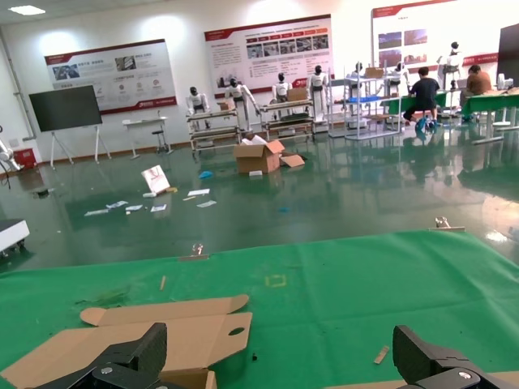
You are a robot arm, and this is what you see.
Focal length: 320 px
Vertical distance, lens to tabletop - 0.342 m.
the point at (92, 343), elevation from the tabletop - 0.017 m.
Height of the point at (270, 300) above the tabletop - 0.000 m.
